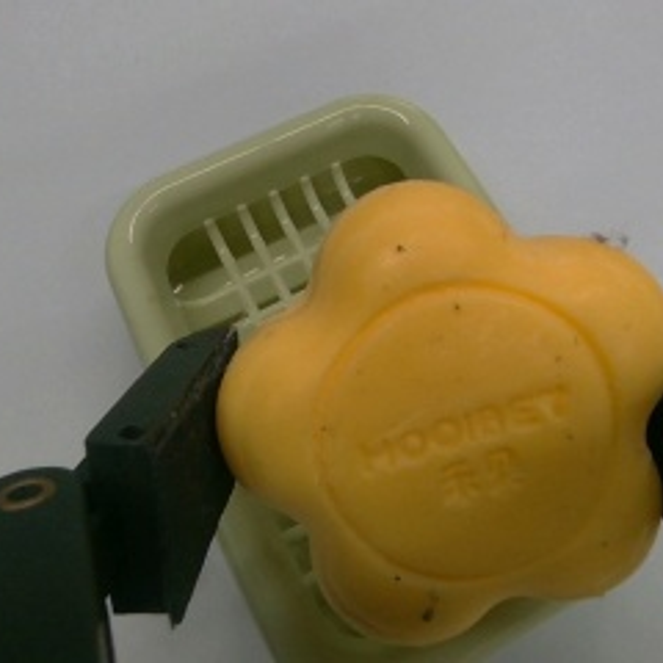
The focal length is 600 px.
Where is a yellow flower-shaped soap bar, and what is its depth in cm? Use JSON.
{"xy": [437, 399], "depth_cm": 7.0}
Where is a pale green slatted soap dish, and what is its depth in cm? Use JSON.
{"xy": [219, 230], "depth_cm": 14.9}
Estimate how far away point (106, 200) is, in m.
0.172
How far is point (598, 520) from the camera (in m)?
0.075
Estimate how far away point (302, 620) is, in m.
0.112
